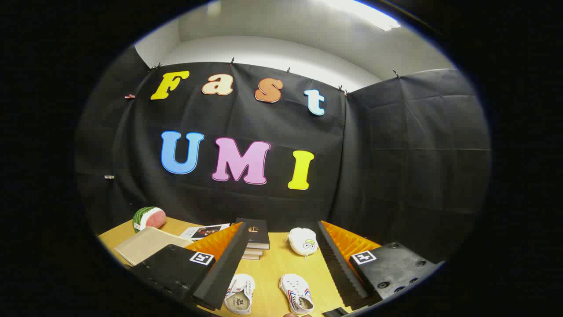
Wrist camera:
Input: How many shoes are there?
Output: There are two shoes.
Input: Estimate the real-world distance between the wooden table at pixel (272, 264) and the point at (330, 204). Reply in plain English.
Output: Roughly 792 millimeters in a straight line.
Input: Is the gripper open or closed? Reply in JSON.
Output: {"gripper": "open"}
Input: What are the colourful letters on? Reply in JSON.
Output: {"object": "colourful letters", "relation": "on", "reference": "black curtain"}
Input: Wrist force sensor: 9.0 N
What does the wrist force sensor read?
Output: The wrist force sensor reads 9.0 N.
